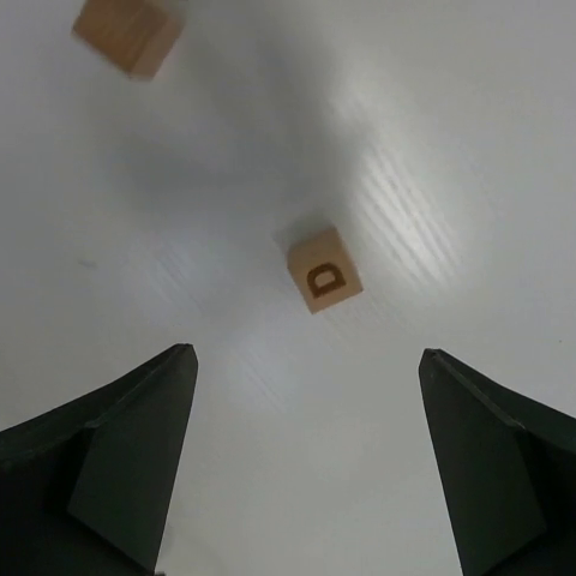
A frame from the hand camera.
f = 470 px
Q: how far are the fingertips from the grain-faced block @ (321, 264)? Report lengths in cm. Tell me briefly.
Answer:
Distance from the claw tips to the grain-faced block @ (321, 264) is estimated at 9.6 centimeters.
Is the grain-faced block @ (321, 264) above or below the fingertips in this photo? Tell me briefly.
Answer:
The grain-faced block @ (321, 264) appears above the fingertips in the photo.
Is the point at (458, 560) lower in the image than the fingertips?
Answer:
Yes.
